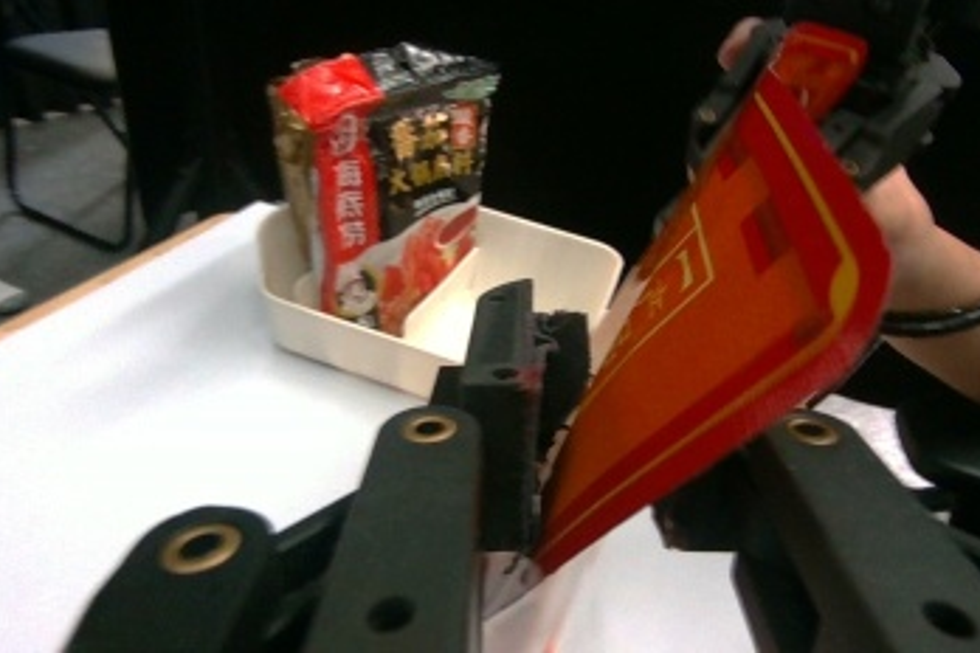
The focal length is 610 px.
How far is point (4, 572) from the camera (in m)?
0.277
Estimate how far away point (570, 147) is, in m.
0.864
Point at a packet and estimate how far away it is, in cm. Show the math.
Pixel: (378, 111)
Endpoints: (347, 318), (388, 48)
Size in the image = sqrt((388 - 347)**2 + (318 - 48)**2) = 273 px
Actual size ~ 17.6 cm
Depth = focal length * actual size / size in the image = 610 * 17.6 / 273 = 39.3 cm
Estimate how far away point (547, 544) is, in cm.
8.5
